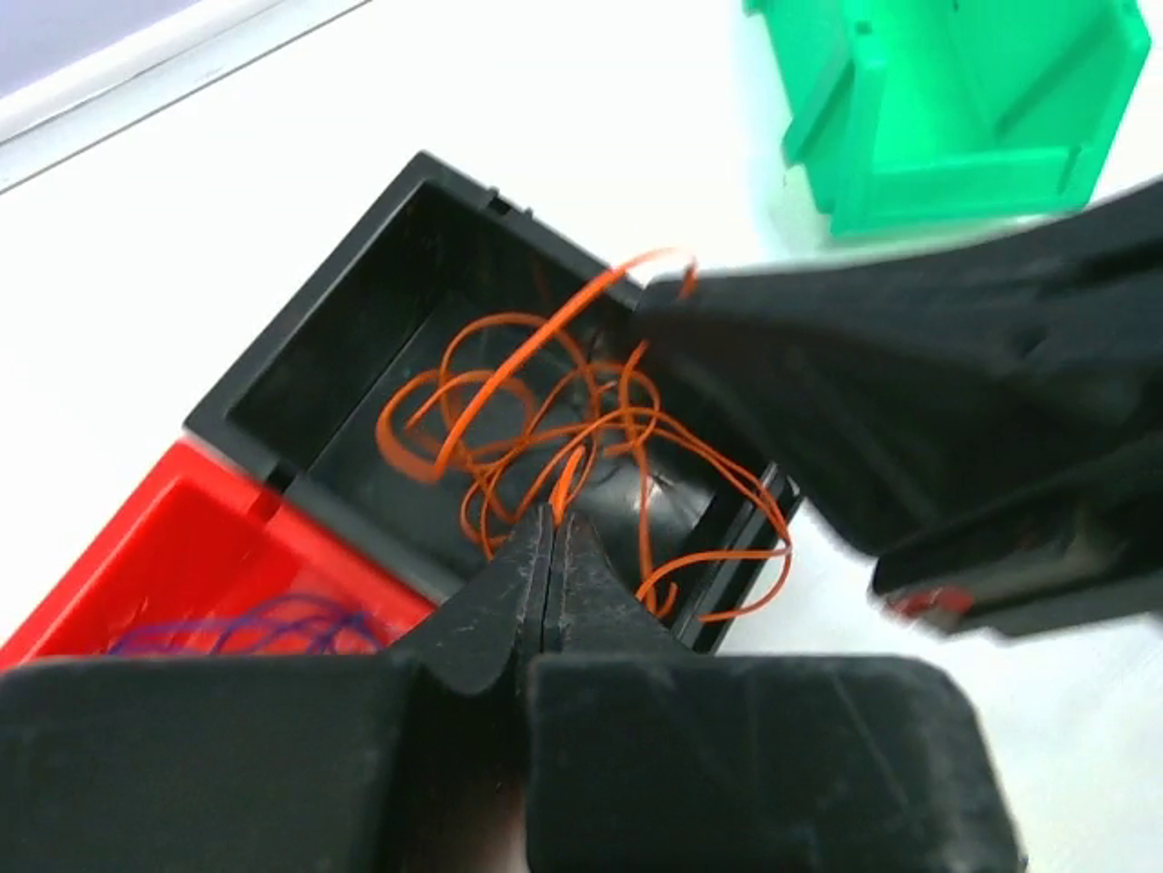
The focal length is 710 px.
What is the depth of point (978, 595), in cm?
13.9
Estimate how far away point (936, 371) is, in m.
0.126
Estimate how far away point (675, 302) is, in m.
0.160
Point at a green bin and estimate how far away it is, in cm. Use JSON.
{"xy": [942, 110], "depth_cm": 35.0}
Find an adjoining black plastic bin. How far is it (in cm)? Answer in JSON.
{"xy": [442, 253], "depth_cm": 27.5}
